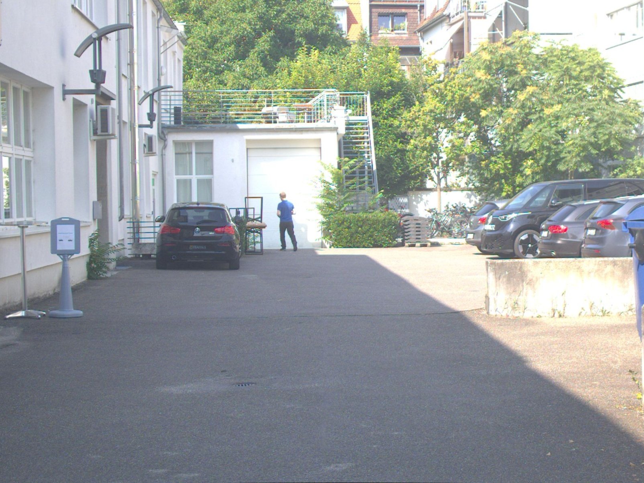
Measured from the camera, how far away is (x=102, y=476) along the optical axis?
7.77m

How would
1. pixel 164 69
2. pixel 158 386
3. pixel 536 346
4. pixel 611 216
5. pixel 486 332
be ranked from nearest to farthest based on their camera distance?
pixel 158 386
pixel 536 346
pixel 486 332
pixel 611 216
pixel 164 69

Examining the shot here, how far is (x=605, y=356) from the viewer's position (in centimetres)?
1261

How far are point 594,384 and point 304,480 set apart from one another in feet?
13.3

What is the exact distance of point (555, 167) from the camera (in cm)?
5096

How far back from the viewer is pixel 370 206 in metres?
51.1

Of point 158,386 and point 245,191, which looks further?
point 245,191

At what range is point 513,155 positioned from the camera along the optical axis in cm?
5161

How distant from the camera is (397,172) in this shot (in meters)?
55.4

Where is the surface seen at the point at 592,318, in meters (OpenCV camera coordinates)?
(3.13, 0.89, 15.94)

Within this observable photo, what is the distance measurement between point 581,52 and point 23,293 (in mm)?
37622

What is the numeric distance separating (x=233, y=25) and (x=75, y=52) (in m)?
54.7

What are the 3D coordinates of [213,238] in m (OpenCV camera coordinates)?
(-2.26, -0.06, 28.65)

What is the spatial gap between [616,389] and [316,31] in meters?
66.0

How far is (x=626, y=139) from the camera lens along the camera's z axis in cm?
4786

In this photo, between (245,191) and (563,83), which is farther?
(563,83)

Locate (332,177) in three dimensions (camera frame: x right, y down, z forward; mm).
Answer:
(349, -2080, 45387)

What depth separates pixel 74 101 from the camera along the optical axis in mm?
21814

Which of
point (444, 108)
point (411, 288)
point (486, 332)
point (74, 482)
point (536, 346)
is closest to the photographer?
point (74, 482)

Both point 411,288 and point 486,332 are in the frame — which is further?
point 411,288

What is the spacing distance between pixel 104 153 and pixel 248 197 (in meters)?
20.0

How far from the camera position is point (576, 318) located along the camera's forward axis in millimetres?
15943

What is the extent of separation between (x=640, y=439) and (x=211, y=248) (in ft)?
68.5
